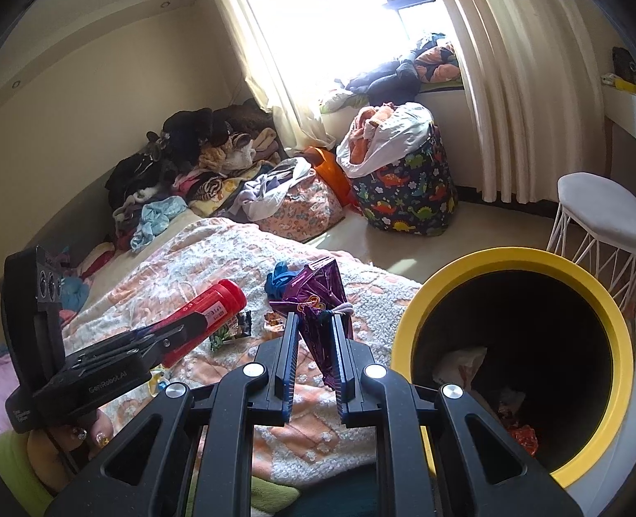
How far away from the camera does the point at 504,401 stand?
258mm

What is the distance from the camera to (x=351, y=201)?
1647 millimetres

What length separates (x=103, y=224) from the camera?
152.8 centimetres

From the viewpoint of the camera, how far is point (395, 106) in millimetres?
1025

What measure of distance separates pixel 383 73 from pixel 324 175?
29.11 inches

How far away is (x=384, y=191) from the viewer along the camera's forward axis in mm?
1076

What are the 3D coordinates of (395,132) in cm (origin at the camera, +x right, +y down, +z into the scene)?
(31.1, -50.3, 88.8)

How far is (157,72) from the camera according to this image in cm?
160.3

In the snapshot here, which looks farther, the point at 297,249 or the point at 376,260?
the point at 376,260

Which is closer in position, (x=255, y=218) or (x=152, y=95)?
(x=255, y=218)

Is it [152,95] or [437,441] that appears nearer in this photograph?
[437,441]

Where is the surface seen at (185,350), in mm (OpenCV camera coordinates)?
(-95, 66, 156)

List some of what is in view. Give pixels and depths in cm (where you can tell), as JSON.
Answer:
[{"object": "bin", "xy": [518, 257], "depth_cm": 22.8}, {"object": "white stool", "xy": [601, 211]}, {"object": "bed", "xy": [212, 256], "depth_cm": 54.3}, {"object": "crumpled purple snack wrapper", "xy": [318, 296], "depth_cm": 14.0}]

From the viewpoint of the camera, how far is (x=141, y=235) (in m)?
1.126

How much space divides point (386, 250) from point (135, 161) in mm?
1858

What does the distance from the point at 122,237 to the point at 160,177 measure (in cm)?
48.0

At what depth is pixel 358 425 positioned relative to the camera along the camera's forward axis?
0.065 metres

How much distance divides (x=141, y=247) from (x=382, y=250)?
1205mm
